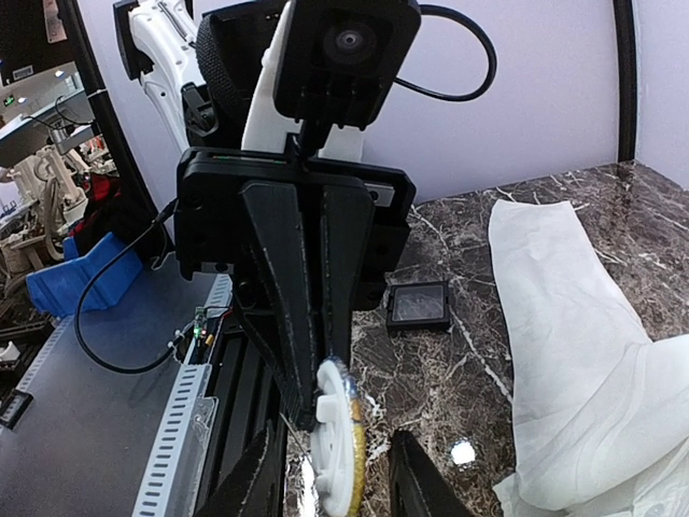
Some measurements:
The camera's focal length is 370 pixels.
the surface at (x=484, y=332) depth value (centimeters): 35.7
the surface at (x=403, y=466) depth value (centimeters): 7.6
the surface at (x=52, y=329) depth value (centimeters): 57.5
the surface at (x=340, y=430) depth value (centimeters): 7.4
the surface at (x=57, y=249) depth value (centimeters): 203.6
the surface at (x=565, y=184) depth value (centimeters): 55.9
